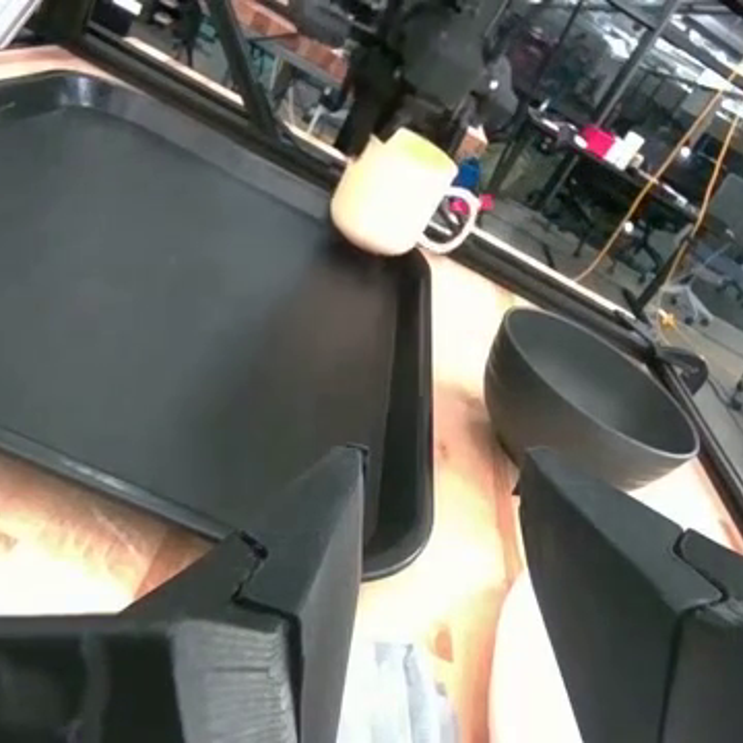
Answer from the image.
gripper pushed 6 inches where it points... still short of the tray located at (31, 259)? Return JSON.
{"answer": true}

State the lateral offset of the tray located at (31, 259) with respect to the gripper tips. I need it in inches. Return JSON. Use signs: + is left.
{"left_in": 8.3}

